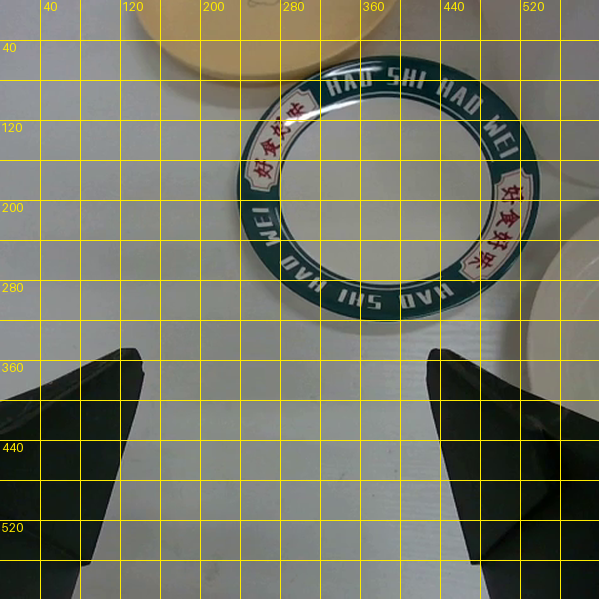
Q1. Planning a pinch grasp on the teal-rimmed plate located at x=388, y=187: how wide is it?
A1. About 7.1 inches

